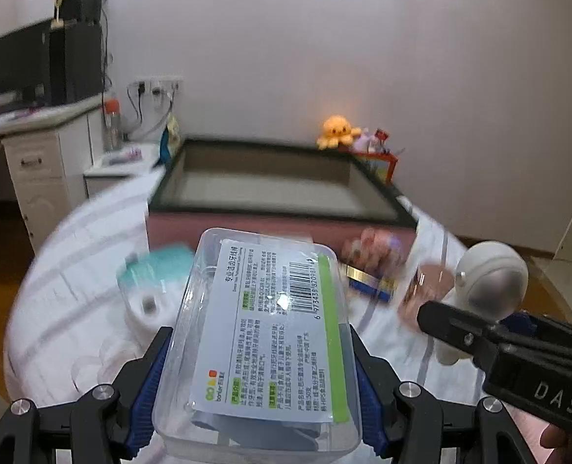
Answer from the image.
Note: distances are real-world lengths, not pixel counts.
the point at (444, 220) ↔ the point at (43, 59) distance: 96 inches
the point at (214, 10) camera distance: 44 inches
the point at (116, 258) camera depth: 10 inches
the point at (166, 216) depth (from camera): 10 inches
